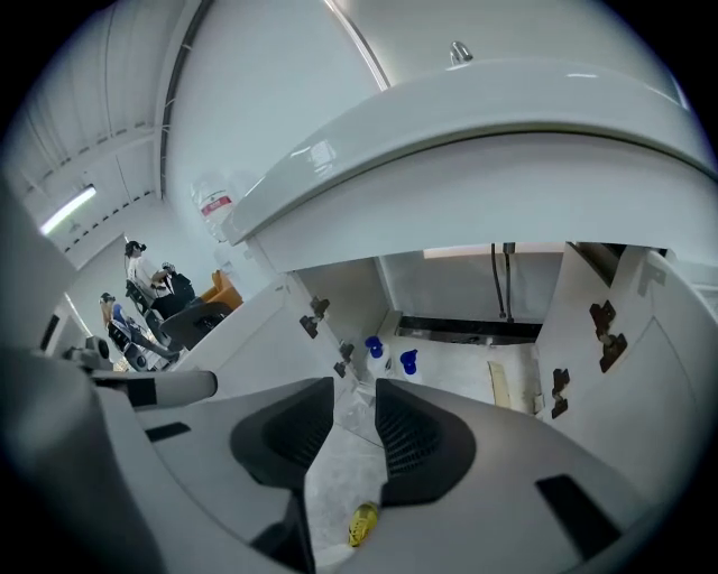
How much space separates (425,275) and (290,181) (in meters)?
0.663

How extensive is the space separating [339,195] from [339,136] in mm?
64

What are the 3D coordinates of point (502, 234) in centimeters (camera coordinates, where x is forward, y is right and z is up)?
(12.2, 13.0, 5.1)

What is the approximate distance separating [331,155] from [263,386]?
38.0 centimetres

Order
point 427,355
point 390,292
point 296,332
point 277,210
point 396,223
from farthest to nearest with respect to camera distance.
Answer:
point 390,292
point 427,355
point 296,332
point 277,210
point 396,223

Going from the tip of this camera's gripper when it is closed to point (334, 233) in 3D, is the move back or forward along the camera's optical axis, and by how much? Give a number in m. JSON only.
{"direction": "forward", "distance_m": 0.102}

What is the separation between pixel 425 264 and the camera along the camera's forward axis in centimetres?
67.6

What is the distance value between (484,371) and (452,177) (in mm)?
548

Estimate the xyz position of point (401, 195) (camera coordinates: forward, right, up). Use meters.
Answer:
(0.145, 0.040, 0.090)

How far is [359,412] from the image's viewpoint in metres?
0.658

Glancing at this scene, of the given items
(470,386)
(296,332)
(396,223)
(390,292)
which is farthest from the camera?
(390,292)

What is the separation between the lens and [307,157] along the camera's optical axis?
13.3 centimetres

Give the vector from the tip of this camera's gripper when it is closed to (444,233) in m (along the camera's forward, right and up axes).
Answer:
(0.043, 0.091, 0.109)

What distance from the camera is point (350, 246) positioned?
20.9 centimetres

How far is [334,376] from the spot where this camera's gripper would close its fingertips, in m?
0.398

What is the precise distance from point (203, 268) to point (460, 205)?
9.736 feet

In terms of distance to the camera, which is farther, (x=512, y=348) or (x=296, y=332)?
(x=512, y=348)

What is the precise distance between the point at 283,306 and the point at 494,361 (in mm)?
612

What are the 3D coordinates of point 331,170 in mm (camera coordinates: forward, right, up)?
(135, -24, 110)

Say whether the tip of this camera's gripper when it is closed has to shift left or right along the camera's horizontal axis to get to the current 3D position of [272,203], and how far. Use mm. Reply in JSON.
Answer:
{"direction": "left", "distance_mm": 100}

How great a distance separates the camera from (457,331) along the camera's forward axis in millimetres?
773

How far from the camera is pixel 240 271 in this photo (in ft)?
3.153

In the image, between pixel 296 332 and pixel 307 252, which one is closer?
pixel 307 252

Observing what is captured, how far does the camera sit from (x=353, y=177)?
15.0 cm

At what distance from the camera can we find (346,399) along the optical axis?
19.42 inches

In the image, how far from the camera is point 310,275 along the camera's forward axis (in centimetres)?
40.0

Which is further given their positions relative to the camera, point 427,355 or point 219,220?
point 219,220
